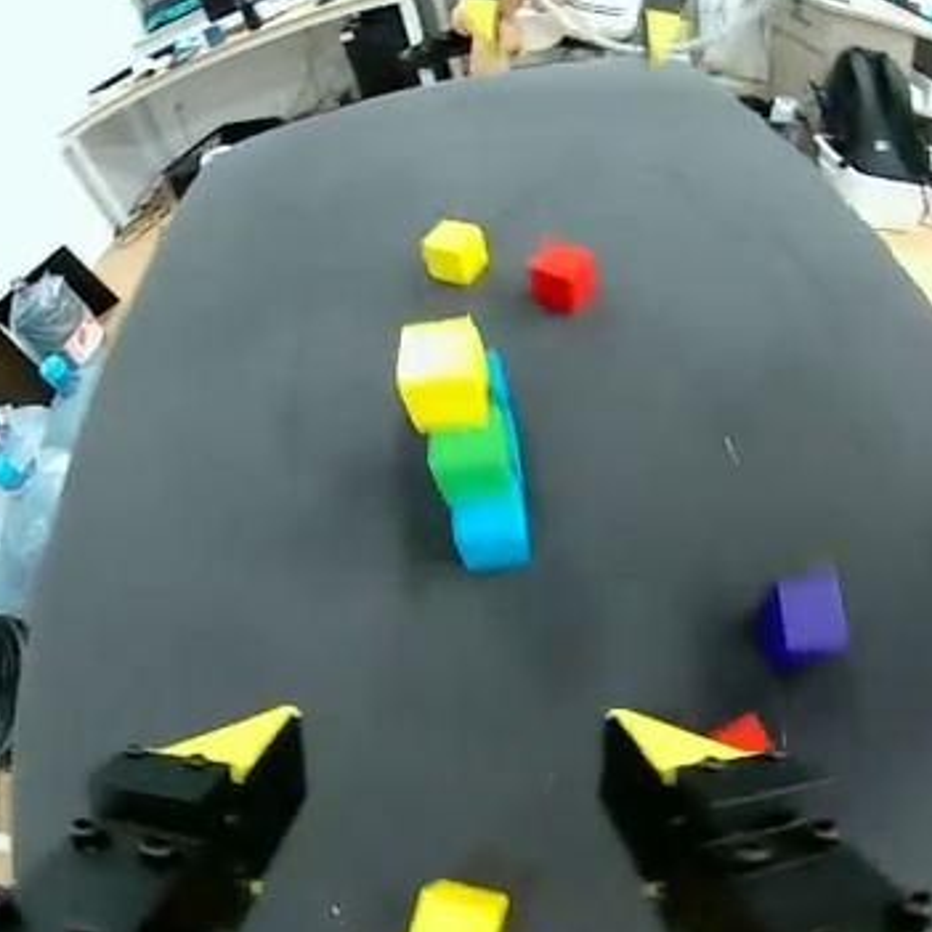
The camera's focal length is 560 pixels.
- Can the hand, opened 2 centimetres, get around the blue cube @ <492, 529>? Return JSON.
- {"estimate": false}
